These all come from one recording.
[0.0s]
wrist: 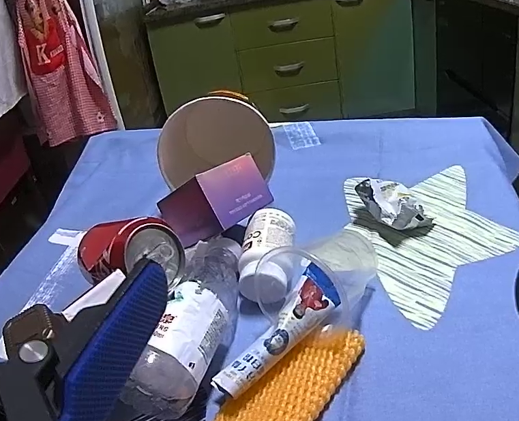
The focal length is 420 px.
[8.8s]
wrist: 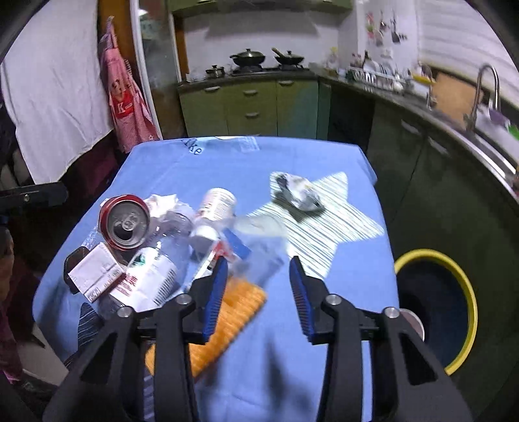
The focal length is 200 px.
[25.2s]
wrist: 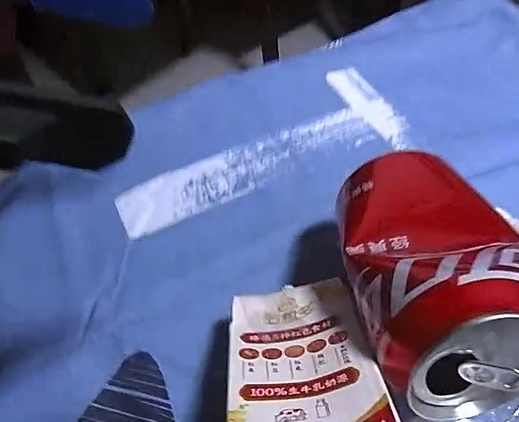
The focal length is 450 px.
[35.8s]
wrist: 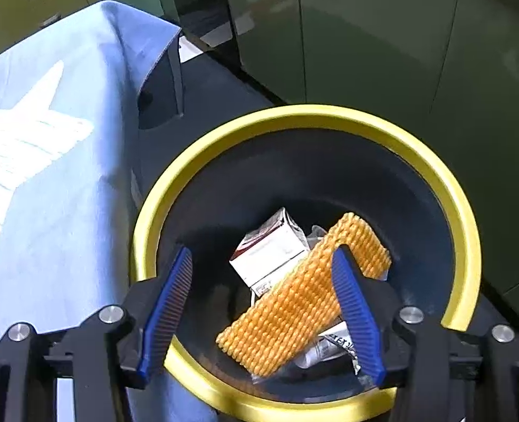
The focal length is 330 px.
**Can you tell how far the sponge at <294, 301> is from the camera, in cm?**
~22 centimeters

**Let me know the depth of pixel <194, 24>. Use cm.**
~139 centimeters

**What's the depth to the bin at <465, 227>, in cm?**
~18 centimeters

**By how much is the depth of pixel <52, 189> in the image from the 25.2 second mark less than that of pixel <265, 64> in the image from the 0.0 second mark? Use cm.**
159 centimeters

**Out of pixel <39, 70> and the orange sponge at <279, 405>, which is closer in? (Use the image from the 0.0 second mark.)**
The orange sponge at <279, 405>

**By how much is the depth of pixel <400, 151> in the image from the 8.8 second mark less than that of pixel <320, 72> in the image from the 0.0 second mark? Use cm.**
119 centimeters

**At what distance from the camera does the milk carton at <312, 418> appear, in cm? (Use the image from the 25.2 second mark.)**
~12 centimeters

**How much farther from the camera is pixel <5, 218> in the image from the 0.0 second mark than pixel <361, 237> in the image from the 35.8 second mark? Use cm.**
114 centimeters

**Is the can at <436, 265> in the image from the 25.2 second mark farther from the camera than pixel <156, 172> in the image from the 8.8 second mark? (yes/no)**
No

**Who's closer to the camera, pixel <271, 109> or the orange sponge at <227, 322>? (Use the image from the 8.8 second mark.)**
The orange sponge at <227, 322>

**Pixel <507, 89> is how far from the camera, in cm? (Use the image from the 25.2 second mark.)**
~34 centimeters

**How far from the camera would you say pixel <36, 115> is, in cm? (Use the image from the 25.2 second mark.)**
~9 centimeters

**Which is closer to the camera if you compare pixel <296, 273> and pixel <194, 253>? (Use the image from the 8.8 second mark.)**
Pixel <296, 273>

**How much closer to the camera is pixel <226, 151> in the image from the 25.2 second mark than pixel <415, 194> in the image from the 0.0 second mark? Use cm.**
14 centimeters

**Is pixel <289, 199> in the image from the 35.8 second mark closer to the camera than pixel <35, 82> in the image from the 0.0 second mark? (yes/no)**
Yes

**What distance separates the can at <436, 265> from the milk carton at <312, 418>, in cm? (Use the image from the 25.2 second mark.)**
~6 centimeters

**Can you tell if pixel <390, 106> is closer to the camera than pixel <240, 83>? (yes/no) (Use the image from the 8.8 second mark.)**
Yes

